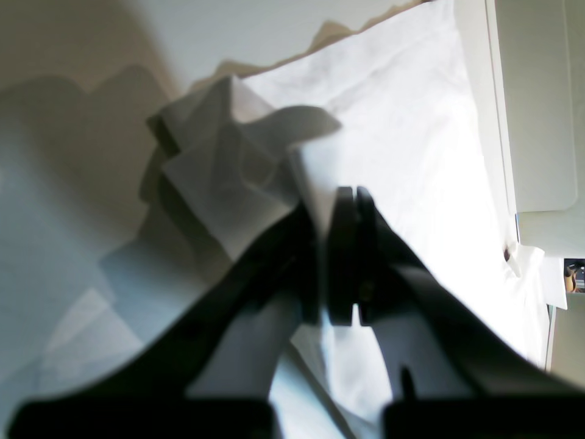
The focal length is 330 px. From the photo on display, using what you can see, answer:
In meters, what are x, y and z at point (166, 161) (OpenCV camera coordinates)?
(-0.054, -0.025, 0.153)

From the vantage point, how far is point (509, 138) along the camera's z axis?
0.564m

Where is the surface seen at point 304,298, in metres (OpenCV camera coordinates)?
(0.004, 0.025, 0.104)

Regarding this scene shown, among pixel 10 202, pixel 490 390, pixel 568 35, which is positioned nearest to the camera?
pixel 490 390

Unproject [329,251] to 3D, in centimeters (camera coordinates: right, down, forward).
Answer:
(1.1, 0.9, 9.5)

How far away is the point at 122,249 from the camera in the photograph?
0.141 meters

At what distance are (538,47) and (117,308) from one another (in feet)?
2.182

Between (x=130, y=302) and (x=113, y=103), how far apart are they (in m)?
0.082

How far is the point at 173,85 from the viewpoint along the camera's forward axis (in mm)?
164

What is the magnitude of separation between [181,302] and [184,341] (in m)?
0.096

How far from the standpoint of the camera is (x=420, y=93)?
0.332 meters

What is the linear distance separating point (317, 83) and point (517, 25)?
0.497 m

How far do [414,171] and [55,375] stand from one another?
0.303m

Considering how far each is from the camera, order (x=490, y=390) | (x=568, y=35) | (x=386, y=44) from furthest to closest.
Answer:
(x=568, y=35)
(x=386, y=44)
(x=490, y=390)

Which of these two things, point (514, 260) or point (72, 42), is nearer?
point (72, 42)

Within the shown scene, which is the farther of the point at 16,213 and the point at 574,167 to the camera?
the point at 574,167

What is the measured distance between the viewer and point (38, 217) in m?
0.125

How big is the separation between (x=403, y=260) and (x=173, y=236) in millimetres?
109

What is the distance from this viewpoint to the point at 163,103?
159 millimetres

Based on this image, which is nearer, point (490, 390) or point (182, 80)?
point (490, 390)

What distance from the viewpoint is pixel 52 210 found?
0.128 metres

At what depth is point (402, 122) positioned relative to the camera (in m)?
0.309

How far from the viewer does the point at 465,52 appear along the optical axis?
16.45 inches
